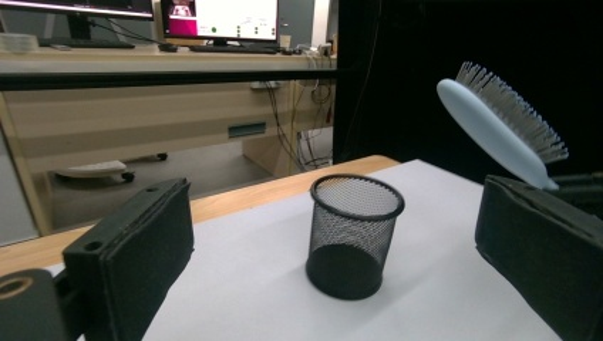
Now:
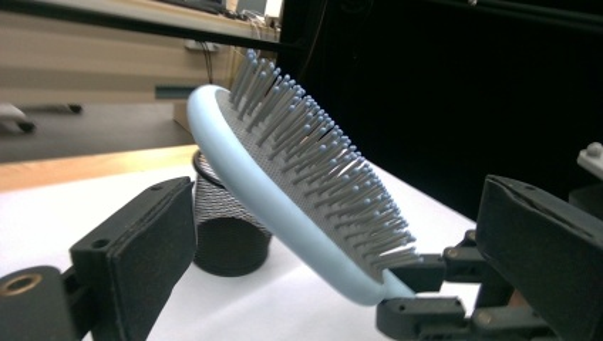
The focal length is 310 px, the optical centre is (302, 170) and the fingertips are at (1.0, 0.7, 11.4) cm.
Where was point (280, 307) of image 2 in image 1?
[408, 328]
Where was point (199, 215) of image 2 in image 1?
[314, 244]
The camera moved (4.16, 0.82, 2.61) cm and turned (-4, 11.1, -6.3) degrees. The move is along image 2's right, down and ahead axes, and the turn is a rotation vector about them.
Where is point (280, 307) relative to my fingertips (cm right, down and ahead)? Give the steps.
Match in image 1: (408, 328)
Lens distortion: small
Without the rotation = (408, 328) rotated by (4, -11.1, 6.3) degrees = (327, 303)
Parallax in x = 327 - 280 = 47 px
Pixels from centre = 327 - 302 = 25 px
Depth = (focal length * move right - pixels from centre * move ahead) / parallax = (310 * 4.16 - 25 * 2.61) / 47 = (1289.6 - 65.25) / 47 = 1224.35 / 47 = 26.0 cm
Right of the camera = (x - centre x) * depth / focal length = (280 - 302) * 26.0 / 310 = -1.8 cm
Down from the camera = (y - centre y) * depth / focal length = (307 - 170) * 26.0 / 310 = 11.5 cm
Offset = (right, down, depth) - fingertips = (-1.8, 11.5, 26.0) - (1.0, 0.7, 11.4) = (-2.8, 10.8, 14.6) cm
If I closed now, would that point be between the fingertips? no
